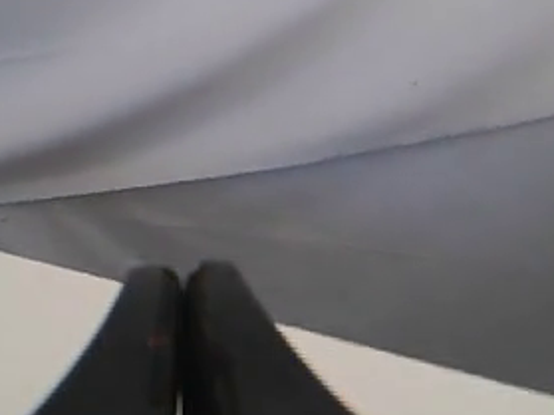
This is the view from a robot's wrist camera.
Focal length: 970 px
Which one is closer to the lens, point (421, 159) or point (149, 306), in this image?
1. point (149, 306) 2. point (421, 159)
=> 1
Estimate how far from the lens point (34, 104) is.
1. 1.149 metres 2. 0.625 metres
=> 1
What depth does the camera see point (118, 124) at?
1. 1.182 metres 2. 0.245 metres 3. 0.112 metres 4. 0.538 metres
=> 1
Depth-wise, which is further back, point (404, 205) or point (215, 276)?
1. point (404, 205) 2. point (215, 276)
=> 1
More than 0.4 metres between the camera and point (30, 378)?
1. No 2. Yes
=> 2
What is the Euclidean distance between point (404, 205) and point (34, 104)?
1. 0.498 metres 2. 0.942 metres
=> 1
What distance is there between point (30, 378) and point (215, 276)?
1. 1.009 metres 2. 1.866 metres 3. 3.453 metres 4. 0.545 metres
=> 4
